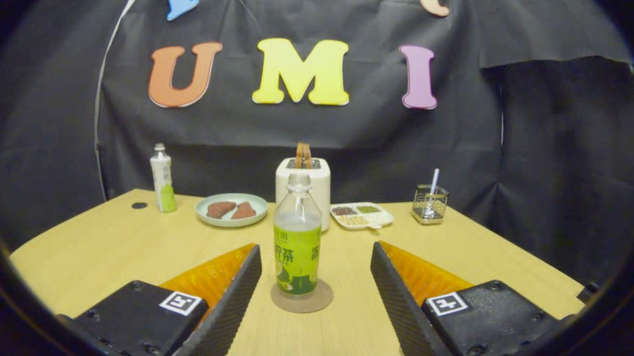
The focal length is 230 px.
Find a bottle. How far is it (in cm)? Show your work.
Pixel: (297, 238)
Endpoints: (274, 236), (320, 236)
Span in the image = 320 - 274 = 46 px
Actual span ≈ 5.3 cm
Distance from the camera = focal length * actual span / span in the image = 230 * 5.3 / 46 = 26.5 cm
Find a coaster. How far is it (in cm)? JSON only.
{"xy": [302, 297], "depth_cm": 26.5}
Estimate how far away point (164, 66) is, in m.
0.645
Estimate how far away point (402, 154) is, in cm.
81.2
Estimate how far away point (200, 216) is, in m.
0.477
